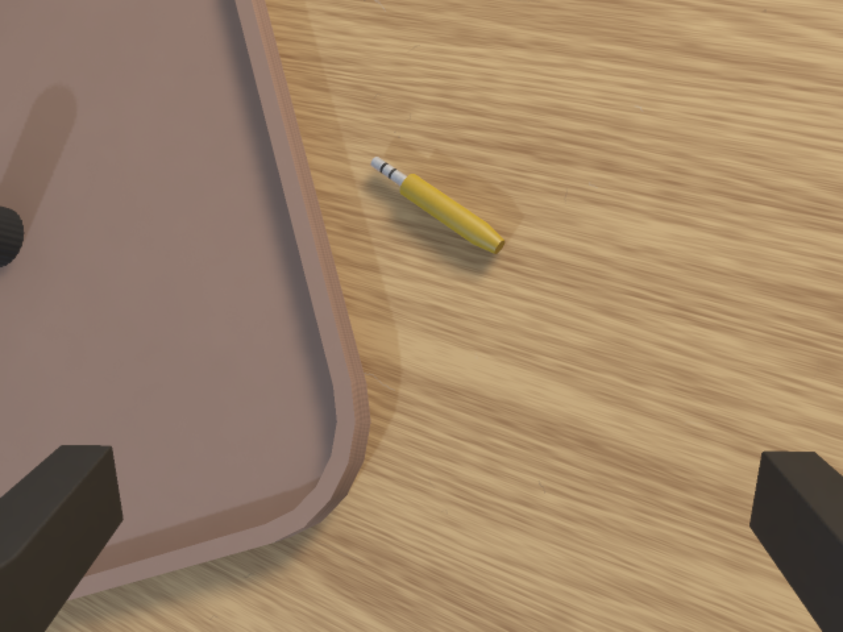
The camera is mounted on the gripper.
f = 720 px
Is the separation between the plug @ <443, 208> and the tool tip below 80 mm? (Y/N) N
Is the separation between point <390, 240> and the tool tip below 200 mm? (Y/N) Y
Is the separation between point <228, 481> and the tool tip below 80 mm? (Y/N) N
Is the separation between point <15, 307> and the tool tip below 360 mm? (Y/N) Y
